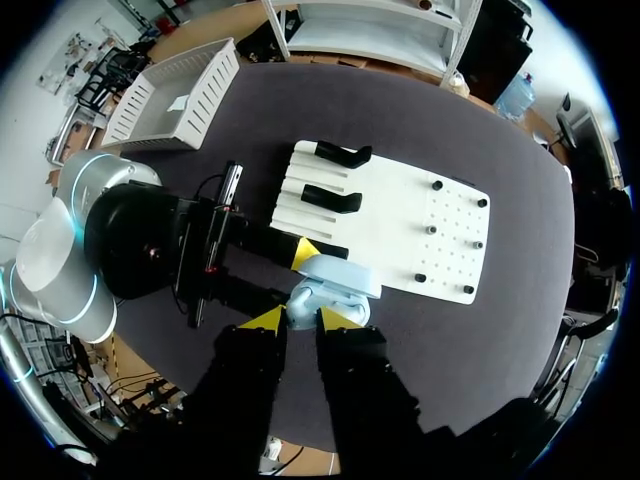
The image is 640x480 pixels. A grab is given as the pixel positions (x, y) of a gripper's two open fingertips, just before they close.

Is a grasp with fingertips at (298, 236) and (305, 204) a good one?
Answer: No

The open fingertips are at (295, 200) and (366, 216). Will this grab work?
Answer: Yes

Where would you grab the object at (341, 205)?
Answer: [[327, 219], [335, 186]]

